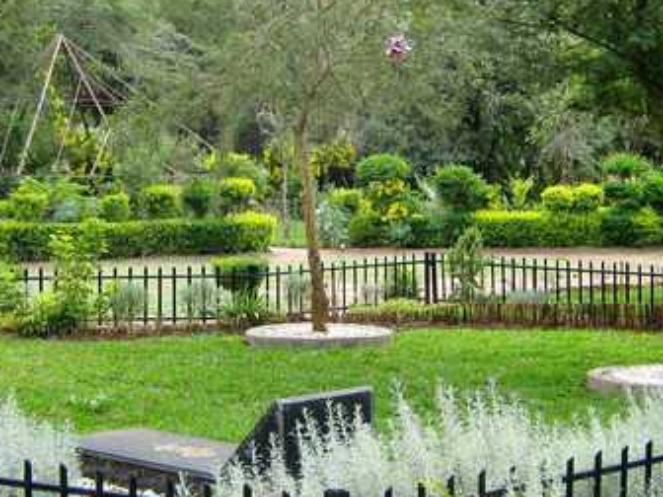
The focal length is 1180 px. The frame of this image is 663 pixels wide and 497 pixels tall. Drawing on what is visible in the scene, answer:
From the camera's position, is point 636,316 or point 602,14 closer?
point 602,14

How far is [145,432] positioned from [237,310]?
741cm

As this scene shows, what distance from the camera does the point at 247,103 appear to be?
13779mm

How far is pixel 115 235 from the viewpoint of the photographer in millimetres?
25118

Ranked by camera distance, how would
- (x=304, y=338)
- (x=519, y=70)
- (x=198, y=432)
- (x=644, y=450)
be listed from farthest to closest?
(x=304, y=338) > (x=519, y=70) > (x=198, y=432) > (x=644, y=450)

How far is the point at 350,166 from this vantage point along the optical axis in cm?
3669

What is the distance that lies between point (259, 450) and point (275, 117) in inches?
384

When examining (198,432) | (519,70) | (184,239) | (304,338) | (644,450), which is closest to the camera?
(644,450)

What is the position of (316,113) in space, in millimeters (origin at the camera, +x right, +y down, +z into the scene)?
(-179, -1636, 14206)

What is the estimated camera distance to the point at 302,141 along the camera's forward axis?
525 inches

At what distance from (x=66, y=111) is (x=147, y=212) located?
8.04m

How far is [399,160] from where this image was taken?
29.7m

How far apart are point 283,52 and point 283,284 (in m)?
7.37

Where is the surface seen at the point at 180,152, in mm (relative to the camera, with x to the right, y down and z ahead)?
(-3237, -2050, 25075)

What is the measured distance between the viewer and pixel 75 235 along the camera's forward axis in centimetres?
2309

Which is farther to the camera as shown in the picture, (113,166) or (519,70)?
(113,166)

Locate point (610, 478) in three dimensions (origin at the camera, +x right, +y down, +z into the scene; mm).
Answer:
(1251, 1029, 5453)

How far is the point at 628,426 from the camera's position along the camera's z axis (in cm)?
599

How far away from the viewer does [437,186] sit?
28401 millimetres

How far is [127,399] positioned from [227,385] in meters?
1.05

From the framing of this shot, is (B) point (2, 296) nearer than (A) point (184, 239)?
Yes

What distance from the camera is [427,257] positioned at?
16.5 meters

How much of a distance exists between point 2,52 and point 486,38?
20.9m
